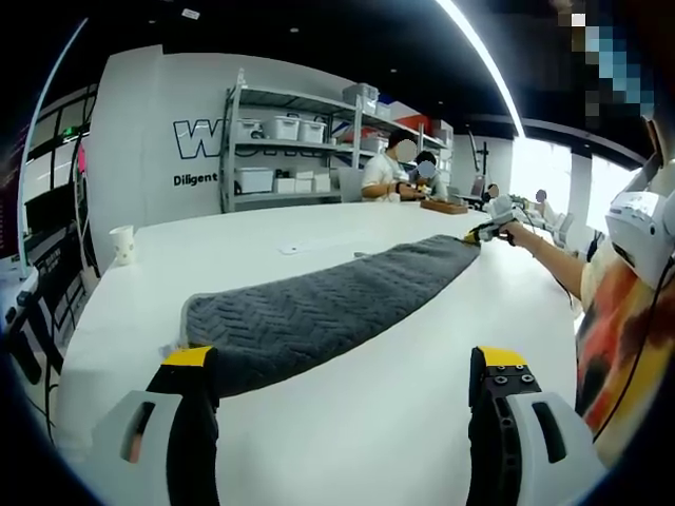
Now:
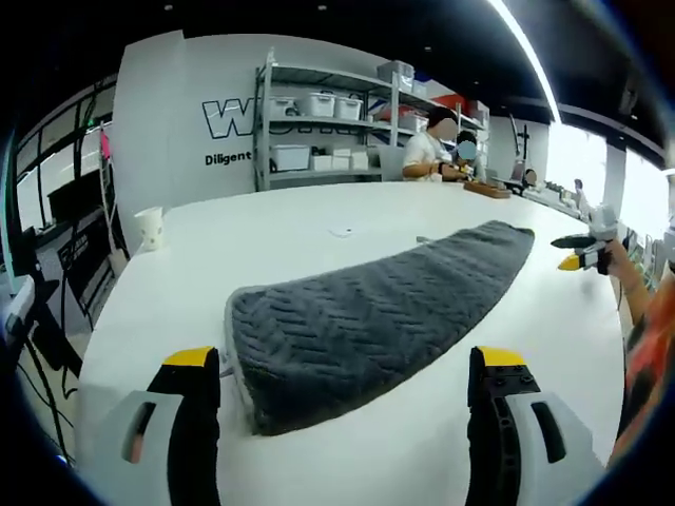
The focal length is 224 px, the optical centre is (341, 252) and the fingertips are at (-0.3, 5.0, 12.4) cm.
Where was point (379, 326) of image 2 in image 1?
[300, 322]
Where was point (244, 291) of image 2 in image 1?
[198, 296]
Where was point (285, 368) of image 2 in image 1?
[221, 348]
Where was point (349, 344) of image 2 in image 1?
[273, 334]
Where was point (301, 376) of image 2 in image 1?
[232, 355]
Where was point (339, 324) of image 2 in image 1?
[267, 320]
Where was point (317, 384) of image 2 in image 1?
[243, 361]
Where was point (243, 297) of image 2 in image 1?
[197, 300]
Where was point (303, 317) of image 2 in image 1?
[240, 315]
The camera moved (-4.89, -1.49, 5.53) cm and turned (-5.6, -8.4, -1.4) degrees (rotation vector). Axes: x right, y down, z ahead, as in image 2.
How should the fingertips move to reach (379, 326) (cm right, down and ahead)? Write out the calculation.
Match in image 1: (300, 322)
Lens distortion: too large to triangulate
Depth ≈ 20.7 cm
Right of the camera ≈ 3.7 cm
Down from the camera ≈ 7.2 cm
Offset = (right, down, depth) - fingertips = (3.7, 7.2, 20.7) - (-0.3, 5.0, 12.4) = (4.0, 2.2, 8.3) cm
Between the fingers? no
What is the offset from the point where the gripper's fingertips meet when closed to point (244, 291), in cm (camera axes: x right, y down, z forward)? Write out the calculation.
Match in image 1: (198, 296)
Lens distortion: too large to triangulate
Depth ≈ 24.1 cm
Right of the camera ≈ -11.3 cm
Down from the camera ≈ 4.5 cm
Offset = (right, down, depth) - fingertips = (-11.3, 4.5, 24.1) - (-0.3, 5.0, 12.4) = (-11.0, -0.5, 11.7) cm
Between the fingers? no
